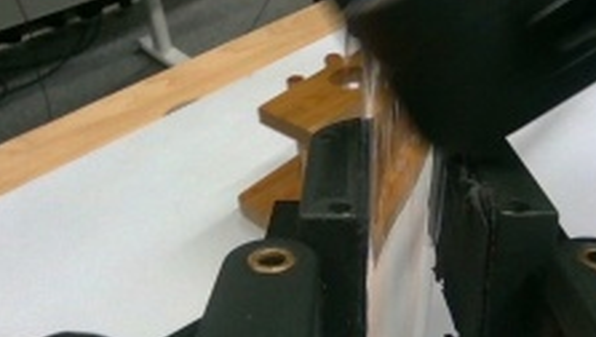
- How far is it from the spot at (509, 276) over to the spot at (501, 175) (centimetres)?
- 1.5 centimetres.
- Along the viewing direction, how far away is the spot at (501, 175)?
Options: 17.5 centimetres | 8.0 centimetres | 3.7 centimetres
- 8.0 centimetres
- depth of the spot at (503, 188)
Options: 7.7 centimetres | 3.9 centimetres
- 7.7 centimetres
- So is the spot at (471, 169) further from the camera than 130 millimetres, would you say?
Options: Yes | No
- No
